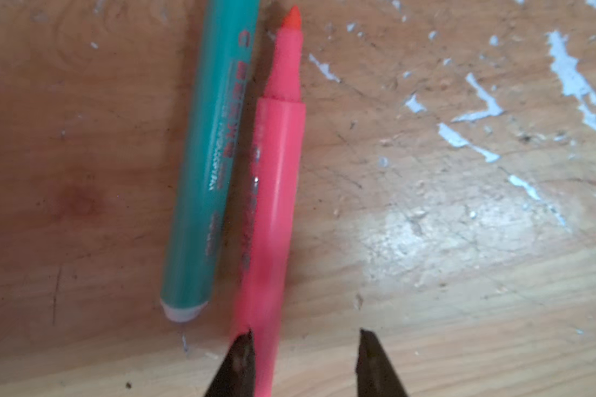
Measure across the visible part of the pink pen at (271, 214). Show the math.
Real size: about 1.3 cm
Opposite edges: (248, 212), (293, 216)
Size in pixels = sqrt((293 - 248)^2 + (216 - 212)^2) = 45 px
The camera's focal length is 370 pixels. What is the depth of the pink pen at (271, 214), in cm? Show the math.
Distance from the camera = focal length * real size / size in pixels = 370 * 1.3 / 45 = 10.7 cm
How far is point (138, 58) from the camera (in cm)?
11.5
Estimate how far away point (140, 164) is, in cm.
11.9
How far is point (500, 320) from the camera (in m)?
0.130
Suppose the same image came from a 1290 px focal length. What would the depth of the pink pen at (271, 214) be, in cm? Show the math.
Distance from the camera = focal length * real size / size in pixels = 1290 * 1.3 / 45 = 37.3 cm
